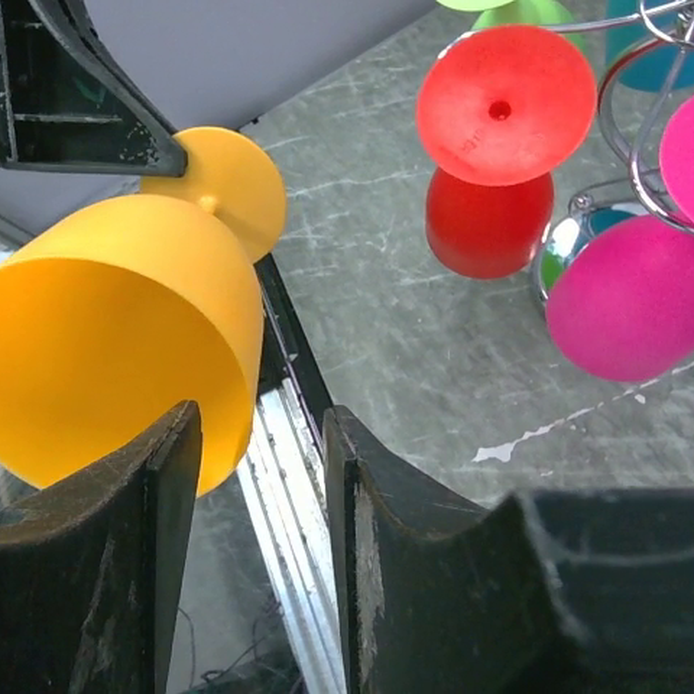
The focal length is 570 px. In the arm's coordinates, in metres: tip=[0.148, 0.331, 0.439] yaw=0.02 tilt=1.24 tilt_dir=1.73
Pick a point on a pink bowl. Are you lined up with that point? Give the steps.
Pink bowl: pixel (647, 292)
Where the gripper would land if it went straight down: (461, 502)
Offset right in the image: about 0.125 m
Offset up in the image: about 0.080 m
Image right, in the arm's axes = (cos(yaw), sin(yaw)) = (cos(0.02), sin(0.02)) = (1.000, 0.020)
Image up, in the arm's axes = (-sin(yaw), cos(yaw)) = (-0.020, 1.000)
Move = offset right * image right + offset up * image up = 0.125 * (1.000, 0.020) + 0.080 * (-0.020, 1.000) = (0.123, 0.083) m
New position = tip + move = (0.148, 0.331) + (0.123, 0.083) = (0.271, 0.414) m
Length of the move = sqrt(0.123^2 + 0.083^2) = 0.148 m
Lined up (within 0.02 m)? 0.148 >= 0.02, so no
